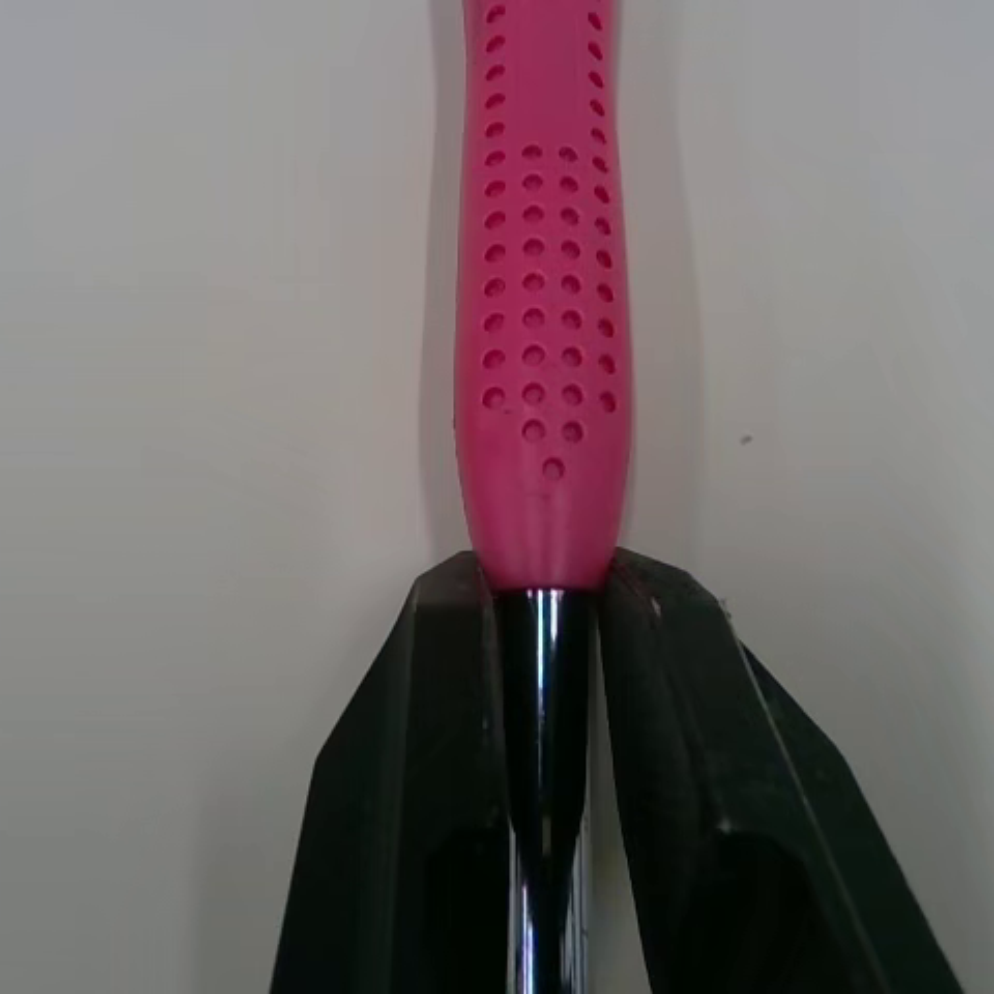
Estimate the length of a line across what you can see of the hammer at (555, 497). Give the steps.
Real size ≈ 1.8 cm
Edges: (464, 497), (622, 497)
Apparent size = 622 - 464 = 158 px
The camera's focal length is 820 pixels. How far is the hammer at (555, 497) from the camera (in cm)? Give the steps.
Distance from the camera = focal length * real size / apparent size = 820 * 1.8 / 158 = 9.3 cm
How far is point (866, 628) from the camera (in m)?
0.096
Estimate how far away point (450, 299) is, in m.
0.109
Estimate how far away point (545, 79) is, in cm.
10.1
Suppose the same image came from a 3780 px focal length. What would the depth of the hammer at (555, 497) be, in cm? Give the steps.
Distance from the camera = focal length * real size / apparent size = 3780 * 1.8 / 158 = 43.1 cm
